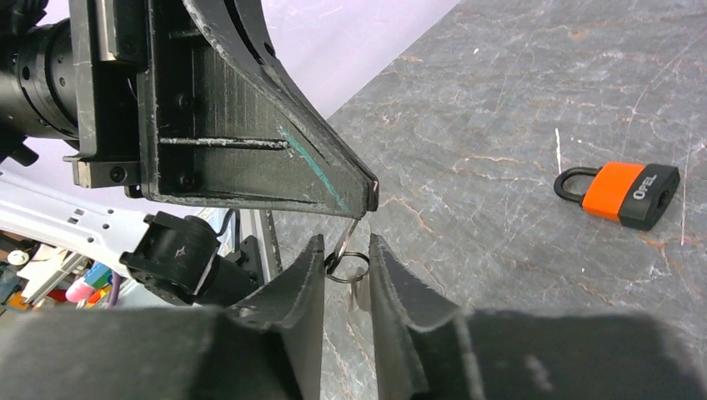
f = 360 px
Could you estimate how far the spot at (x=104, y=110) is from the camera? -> 12.9 cm.
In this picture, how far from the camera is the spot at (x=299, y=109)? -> 13.0 cm.
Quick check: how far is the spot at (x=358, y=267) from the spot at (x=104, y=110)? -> 29.0 cm.
